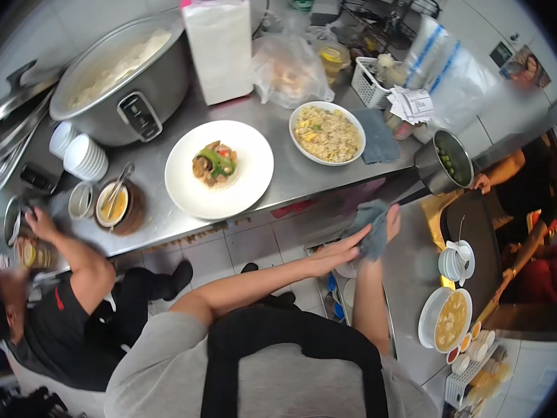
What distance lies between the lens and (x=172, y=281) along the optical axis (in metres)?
0.994

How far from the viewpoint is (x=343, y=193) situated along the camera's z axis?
0.862 metres

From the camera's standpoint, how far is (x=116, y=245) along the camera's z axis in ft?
1.434

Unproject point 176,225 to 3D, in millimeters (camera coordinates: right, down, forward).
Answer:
(-245, 38, 476)

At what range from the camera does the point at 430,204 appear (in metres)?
0.538

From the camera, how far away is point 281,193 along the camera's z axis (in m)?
0.543

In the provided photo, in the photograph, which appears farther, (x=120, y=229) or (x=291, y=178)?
(x=291, y=178)

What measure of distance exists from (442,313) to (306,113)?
25.83 inches

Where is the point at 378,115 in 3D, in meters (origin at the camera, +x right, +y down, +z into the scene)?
(0.319, -0.297, 0.583)

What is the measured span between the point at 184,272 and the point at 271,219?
622mm

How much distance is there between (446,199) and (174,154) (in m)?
0.814

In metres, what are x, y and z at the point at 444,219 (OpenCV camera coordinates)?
(0.522, 0.025, 0.525)

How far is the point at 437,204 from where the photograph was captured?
536 mm

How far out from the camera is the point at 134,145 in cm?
53.1

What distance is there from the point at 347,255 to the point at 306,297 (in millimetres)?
906

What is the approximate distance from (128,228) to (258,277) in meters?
0.351

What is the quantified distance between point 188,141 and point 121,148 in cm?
26.3

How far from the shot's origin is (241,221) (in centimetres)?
129.8

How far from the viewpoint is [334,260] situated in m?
0.329
